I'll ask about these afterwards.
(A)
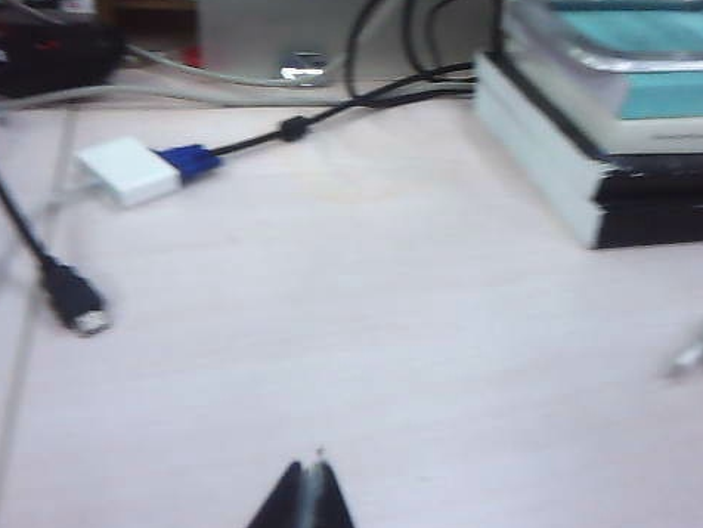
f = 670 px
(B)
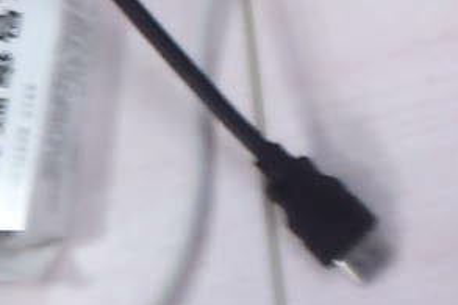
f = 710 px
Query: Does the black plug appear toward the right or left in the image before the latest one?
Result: left
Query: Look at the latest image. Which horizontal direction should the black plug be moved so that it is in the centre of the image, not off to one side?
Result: left
